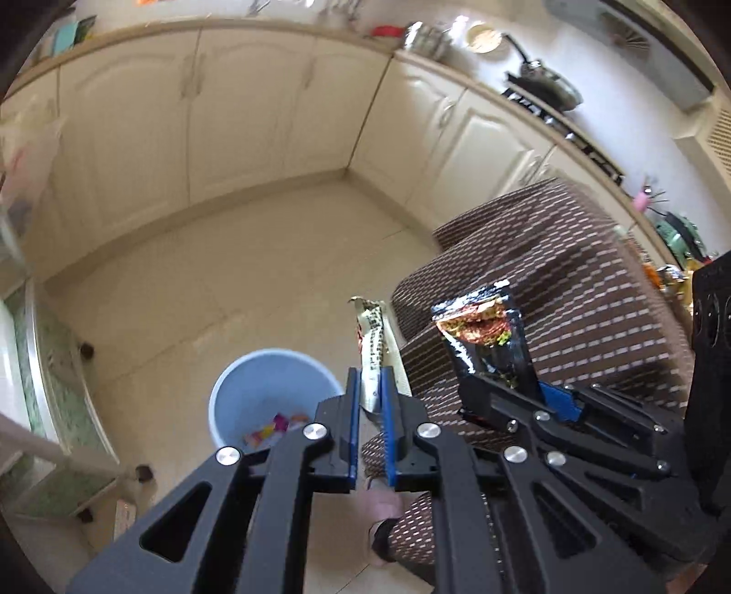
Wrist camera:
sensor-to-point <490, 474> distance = 6.2 cm
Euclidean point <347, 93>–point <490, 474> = 132.1 cm
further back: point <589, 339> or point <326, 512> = Point <326, 512>
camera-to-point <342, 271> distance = 104.0 cm
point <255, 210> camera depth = 107.9 cm
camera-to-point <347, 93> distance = 96.0 cm
